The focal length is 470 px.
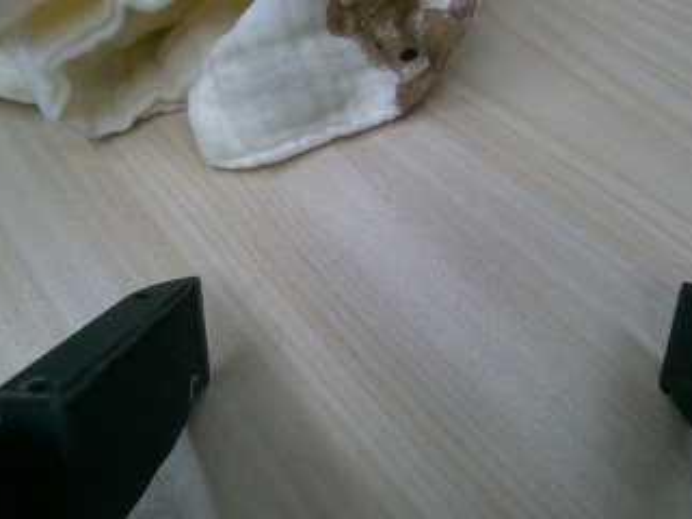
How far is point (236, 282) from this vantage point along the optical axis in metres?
0.110

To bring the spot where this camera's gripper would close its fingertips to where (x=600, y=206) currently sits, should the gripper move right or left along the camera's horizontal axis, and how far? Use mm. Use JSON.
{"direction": "right", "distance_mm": 45}

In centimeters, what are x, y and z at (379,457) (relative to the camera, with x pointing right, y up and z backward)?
(0.7, -3.8, -9.0)

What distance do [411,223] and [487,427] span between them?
0.049 metres

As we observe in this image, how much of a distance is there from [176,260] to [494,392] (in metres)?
0.078

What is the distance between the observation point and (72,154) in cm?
13.2

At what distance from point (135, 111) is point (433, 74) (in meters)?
0.083

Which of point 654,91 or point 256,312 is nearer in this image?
point 256,312

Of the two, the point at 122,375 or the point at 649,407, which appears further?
the point at 649,407

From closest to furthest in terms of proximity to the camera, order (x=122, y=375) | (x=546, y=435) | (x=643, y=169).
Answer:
1. (x=122, y=375)
2. (x=546, y=435)
3. (x=643, y=169)

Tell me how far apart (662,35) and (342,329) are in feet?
0.445

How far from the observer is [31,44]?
0.120 m

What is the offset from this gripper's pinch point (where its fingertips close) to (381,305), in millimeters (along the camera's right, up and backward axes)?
(-10, -4, 7)

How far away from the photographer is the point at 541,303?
0.102 meters

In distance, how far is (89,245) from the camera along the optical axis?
11.8 centimetres

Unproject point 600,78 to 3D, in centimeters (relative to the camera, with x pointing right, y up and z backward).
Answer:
(7.5, 5.3, -13.1)

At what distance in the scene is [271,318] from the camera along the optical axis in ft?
0.346

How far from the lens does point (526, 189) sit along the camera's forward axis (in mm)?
116

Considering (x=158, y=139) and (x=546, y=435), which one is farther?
(x=158, y=139)

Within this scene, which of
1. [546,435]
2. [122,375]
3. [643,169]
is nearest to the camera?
[122,375]

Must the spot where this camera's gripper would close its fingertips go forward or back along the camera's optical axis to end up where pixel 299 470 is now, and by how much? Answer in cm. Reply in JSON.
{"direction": "back", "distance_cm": 2.1}

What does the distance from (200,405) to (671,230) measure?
115 mm

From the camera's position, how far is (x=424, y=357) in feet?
0.323

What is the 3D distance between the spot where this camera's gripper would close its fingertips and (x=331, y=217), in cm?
2.8

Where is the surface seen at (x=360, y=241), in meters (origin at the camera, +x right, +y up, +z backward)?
(0.004, 0.004, -0.113)

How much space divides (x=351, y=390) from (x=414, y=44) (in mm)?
87

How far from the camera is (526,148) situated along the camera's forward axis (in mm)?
122
